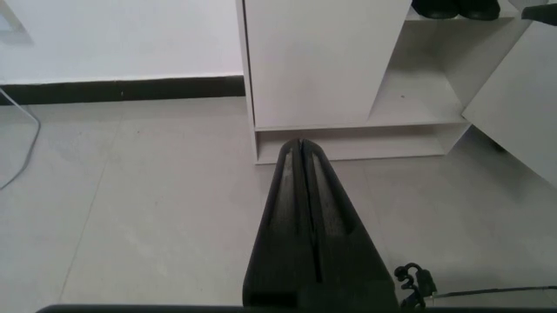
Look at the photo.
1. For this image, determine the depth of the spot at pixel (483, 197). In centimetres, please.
About 72.9 cm
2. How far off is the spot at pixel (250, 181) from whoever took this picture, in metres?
About 0.739 m
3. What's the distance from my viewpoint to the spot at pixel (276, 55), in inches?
About 19.4 in
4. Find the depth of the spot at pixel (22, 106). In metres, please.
About 0.871 m
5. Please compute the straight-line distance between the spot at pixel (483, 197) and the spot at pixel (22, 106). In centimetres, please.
About 135.2 cm
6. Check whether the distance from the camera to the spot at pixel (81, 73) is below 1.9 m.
Yes
